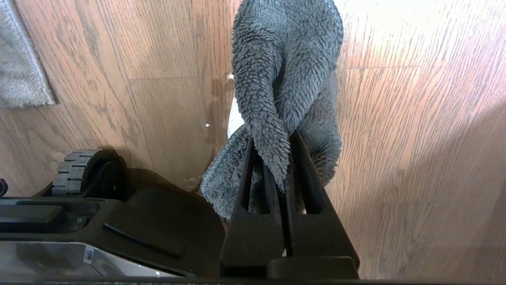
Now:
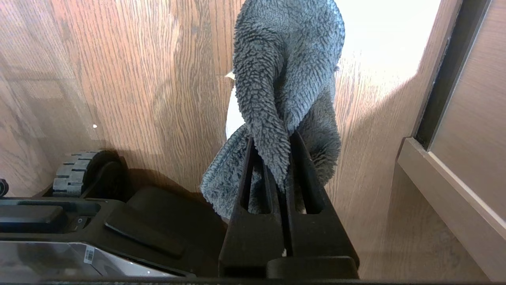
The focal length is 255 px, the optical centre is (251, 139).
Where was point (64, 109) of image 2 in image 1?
[180, 108]
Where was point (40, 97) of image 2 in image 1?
[158, 96]
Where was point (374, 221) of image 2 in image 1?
[470, 212]
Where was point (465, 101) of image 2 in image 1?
out of view
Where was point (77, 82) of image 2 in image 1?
[199, 79]
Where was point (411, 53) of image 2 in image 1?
out of view
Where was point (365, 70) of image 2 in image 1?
[494, 59]
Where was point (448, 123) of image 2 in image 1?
out of view
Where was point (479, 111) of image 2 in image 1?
out of view
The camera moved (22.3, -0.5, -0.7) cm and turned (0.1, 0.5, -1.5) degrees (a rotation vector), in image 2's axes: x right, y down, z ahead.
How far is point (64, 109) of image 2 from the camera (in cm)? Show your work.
In image 1: (180, 108)
Lens distortion: small
Corrected for the turn = (180, 108) rotated by (-0.1, -0.5, 1.5) degrees = (178, 106)
Shift in x = 178 - 64 = 114 px
Pixels from centre = 178 - 251 = -73 px
Depth = (focal length × move right - pixels from centre × move ahead) / shift = (255 × 22.3 - (-73) × (-0.7)) / 114 = (5686.5 - 51.1) / 114 = 5635.4 / 114 = 49.4 cm
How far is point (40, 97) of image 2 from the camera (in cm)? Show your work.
In image 1: (158, 96)
Lens distortion: small
Corrected for the turn = (158, 96) rotated by (-0.1, -0.5, 1.5) degrees = (157, 94)
Shift in x = 157 - 40 = 117 px
Pixels from centre = 157 - 251 = -94 px
Depth = (focal length × move right - pixels from centre × move ahead) / shift = (255 × 22.3 - (-94) × (-0.7)) / 117 = (5686.5 - 65.8) / 117 = 5620.7 / 117 = 48.0 cm
